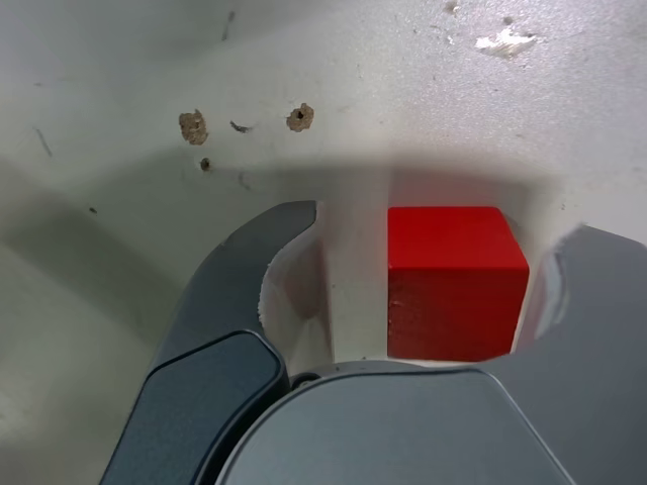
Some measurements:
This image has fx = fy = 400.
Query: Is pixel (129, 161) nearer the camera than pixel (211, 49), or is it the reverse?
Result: Pixel (211, 49).
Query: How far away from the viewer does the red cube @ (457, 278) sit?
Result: 4.2 in.
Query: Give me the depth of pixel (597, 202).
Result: 5.1 in.
